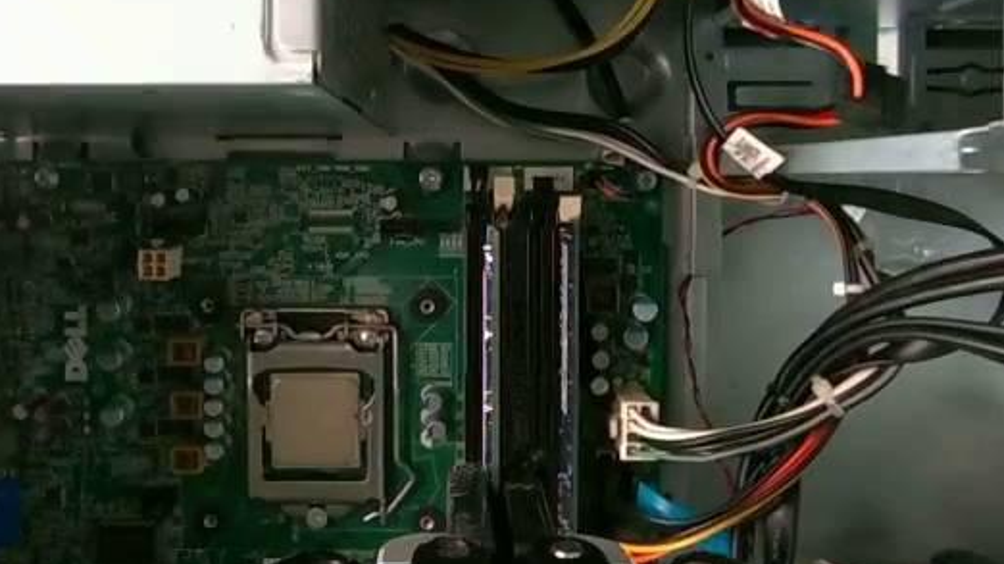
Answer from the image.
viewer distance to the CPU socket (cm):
25.5
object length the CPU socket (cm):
6.6
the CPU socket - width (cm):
4.7
